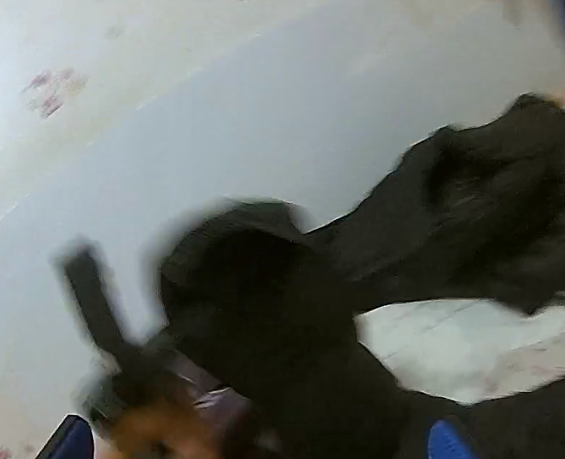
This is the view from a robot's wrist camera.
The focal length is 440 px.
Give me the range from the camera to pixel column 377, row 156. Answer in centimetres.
Estimated at 100.9 centimetres.

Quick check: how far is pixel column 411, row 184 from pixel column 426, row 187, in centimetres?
~2.8 centimetres

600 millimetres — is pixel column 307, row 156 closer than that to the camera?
No

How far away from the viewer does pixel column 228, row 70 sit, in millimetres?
Close to 919 millimetres.

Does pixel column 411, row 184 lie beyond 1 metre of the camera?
No

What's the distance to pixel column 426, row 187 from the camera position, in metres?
Depth: 0.688 metres.

